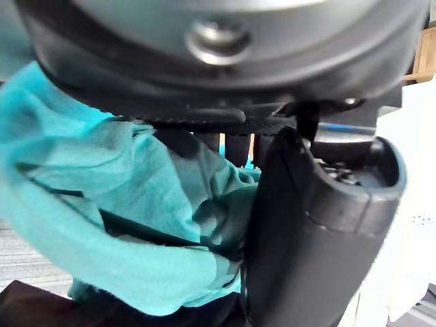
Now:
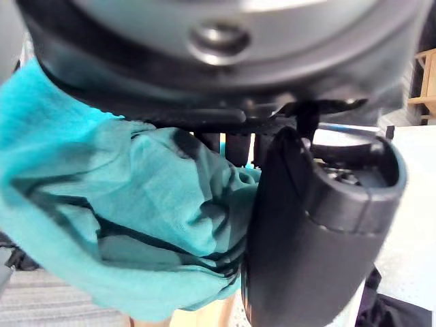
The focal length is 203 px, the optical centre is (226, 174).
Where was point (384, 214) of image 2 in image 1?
on the gripper
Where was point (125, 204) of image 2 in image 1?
moved
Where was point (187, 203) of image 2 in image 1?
moved
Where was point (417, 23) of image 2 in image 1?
on the gripper
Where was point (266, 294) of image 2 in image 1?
on the gripper
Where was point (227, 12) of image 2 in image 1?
moved
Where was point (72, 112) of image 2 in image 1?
moved
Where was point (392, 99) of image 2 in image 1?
on the gripper
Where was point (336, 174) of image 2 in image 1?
on the gripper
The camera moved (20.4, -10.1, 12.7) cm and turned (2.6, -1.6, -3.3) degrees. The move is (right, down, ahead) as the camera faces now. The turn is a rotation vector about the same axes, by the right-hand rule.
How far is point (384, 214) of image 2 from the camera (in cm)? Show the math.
Same point in image 1: it moves with the camera, so can't triangulate
Depth by eye ≈ 4.3 cm
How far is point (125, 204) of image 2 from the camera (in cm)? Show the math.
Same point in image 1: it moved, so can't triangulate
Depth by eye ≈ 6.8 cm
